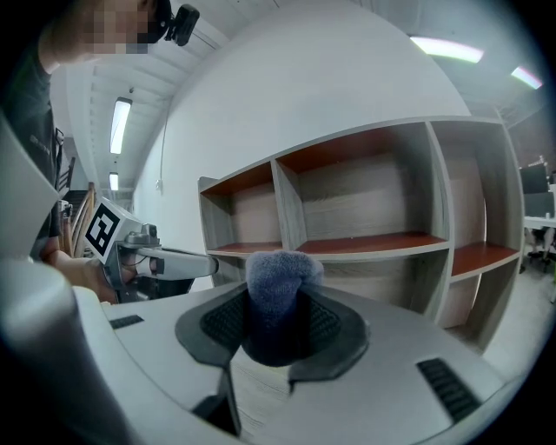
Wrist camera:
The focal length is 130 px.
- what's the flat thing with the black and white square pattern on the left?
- It's a fiducial marker, like an AprilTag or ArUco tag.
- Between the cloth @ <280, 291> and pixel <241, 156>, what's the distance? [centimeters]
- 53.6 cm.
- Okay, pixel <172, 199> versus pixel <372, 221>: which one's closer to the camera?
- Pixel <372, 221>.
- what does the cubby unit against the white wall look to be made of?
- wood or wood-effect board
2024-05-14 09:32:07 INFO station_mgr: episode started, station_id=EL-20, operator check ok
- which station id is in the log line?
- EL-20
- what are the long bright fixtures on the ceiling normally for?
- They're for lighting the room.
- What distance separates the cloth @ <280, 291> from the camera? [centimeters]
- 8.3 cm.
